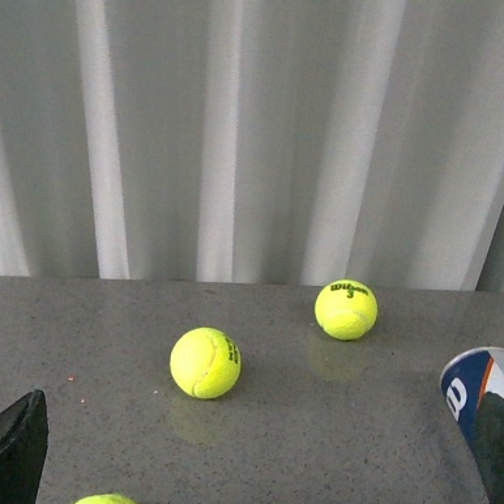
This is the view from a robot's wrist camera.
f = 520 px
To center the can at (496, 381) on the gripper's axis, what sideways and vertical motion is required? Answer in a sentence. Aligning the claw with the can at (496, 381) in gripper coordinates takes 19.9 cm right and 16.6 cm down.
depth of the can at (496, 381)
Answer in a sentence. The distance from the camera to the can at (496, 381) is 37.3 cm.
